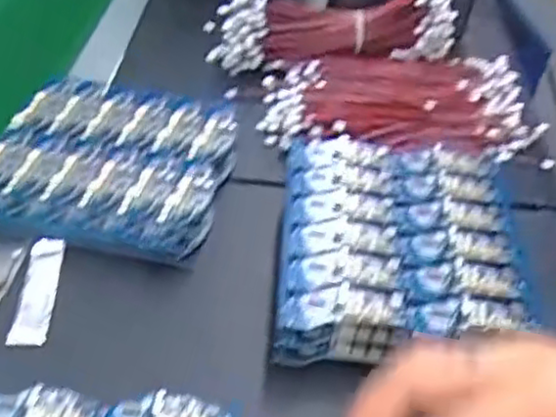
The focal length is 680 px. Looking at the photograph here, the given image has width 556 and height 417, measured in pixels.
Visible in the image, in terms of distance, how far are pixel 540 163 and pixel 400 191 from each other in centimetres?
16.1

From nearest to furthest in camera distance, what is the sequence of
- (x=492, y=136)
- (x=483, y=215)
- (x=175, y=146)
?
(x=483, y=215), (x=175, y=146), (x=492, y=136)

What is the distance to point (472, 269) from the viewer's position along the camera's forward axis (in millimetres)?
391

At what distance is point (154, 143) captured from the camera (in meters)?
0.481

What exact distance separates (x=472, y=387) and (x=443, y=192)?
0.638 ft

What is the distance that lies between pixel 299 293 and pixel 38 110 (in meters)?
0.256

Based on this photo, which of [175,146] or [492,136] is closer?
[175,146]

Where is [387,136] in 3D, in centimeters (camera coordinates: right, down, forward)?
(8.6, -5.7, 53.9)

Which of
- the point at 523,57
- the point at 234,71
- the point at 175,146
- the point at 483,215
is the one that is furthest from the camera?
the point at 523,57

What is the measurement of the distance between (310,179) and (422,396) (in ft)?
0.674

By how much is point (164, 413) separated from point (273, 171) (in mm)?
218

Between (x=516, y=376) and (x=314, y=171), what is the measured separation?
21.3 centimetres

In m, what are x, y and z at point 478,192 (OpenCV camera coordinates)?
(0.129, -0.010, 0.444)

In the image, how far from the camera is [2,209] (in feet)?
1.406

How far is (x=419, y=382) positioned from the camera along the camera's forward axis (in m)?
0.268

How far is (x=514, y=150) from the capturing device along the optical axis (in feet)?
1.781

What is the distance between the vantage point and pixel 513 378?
0.267 metres

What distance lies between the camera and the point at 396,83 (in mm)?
590

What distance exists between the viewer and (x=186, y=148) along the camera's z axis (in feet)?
1.575

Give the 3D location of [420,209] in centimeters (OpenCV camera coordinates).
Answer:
(8.9, 0.1, 42.8)

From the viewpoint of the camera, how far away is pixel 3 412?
0.347 metres

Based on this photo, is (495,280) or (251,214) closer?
(495,280)
